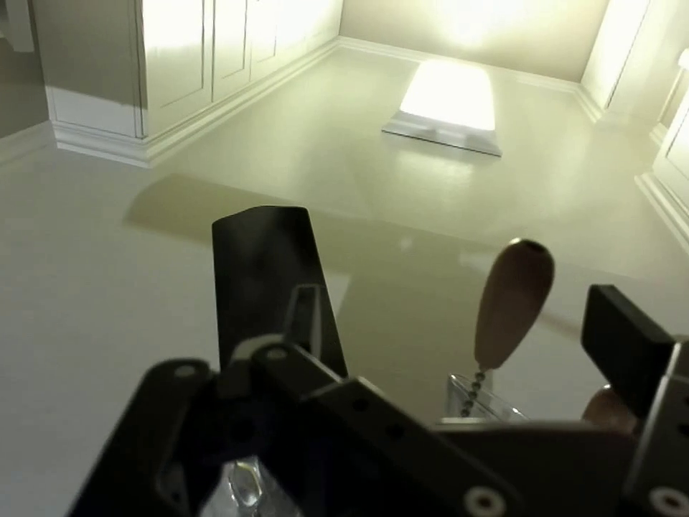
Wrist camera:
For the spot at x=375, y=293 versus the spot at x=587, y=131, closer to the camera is the spot at x=375, y=293.
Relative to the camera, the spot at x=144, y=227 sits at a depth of 133 cm.
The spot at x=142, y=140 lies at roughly 164 cm from the camera.
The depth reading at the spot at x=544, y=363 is 110 cm.
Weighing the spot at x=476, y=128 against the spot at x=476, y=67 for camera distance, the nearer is the spot at x=476, y=128.
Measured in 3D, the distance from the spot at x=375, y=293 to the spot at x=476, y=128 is 135 cm.
